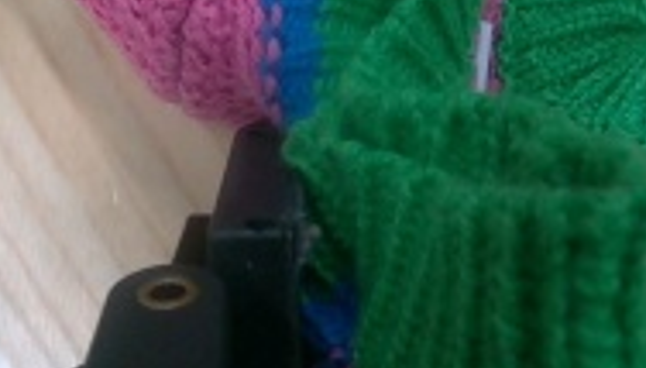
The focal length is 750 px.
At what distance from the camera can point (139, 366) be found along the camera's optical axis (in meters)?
0.064

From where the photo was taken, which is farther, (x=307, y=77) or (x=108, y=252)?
(x=108, y=252)

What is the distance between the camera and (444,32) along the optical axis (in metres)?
0.085

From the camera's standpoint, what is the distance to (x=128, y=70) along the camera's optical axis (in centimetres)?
11.7

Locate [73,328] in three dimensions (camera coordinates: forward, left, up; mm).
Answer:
(112, 37, -21)

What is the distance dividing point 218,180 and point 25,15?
40 mm

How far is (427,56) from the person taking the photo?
0.278 ft

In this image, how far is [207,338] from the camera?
0.222ft

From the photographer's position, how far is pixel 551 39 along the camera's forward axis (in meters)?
0.089

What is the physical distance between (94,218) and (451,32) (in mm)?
62

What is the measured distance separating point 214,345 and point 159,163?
0.055 m

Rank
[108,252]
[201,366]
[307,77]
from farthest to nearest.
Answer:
[108,252] > [307,77] > [201,366]

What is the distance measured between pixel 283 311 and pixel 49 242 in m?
0.051

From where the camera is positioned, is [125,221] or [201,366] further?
[125,221]

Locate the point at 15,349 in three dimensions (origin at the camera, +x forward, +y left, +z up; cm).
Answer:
(11.0, 4.5, -2.4)

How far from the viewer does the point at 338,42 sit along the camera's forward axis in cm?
8.7

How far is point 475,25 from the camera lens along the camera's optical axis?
0.088m

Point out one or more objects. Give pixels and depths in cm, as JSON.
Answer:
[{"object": "knitted sock", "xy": [510, 77], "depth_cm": 9.0}]
